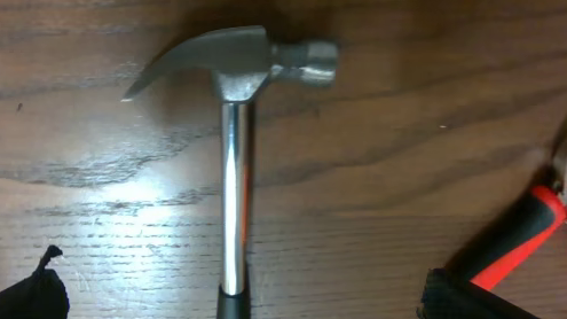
**If a banner gradually covered the image from the bottom up, which of the hammer @ (235, 165) or the pliers @ (553, 223) would be hidden first?
a) the hammer b) the pliers**
b) the pliers

**If you reflected this image in a mirror held along its side edge, would the reflection show the hammer @ (235, 165) to the right or left of the pliers @ (553, 223)?
a) right b) left**
a) right

**Were the wrist camera rolled upside down about its lens axis, would the hammer @ (235, 165) show up to the left or right of the pliers @ (553, 223)?
a) right b) left**
a) right

**Scanning the photo from top to bottom, do you reach the hammer @ (235, 165) after the pliers @ (553, 223)?
a) no b) yes**
a) no

